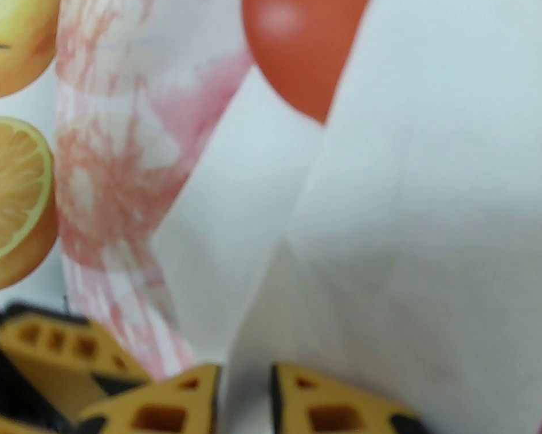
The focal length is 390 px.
**Which would the camera see as farther away: the spot at (32, 397) or the white cone @ (421, 204)?
A: the white cone @ (421, 204)
B: the spot at (32, 397)**
B

**Need depth of the spot at (247, 285) from the camera.
A: 16.0 in
B: 8.9 in
C: 4.9 in**
C

**Which is at less depth: the spot at (467, 425) or the spot at (296, 258)?
A: the spot at (467, 425)
B: the spot at (296, 258)**
A

**Give me the depth of the spot at (399, 301).
A: 6.8 in
B: 2.7 in
C: 1.7 in
D: 4.3 in**
B

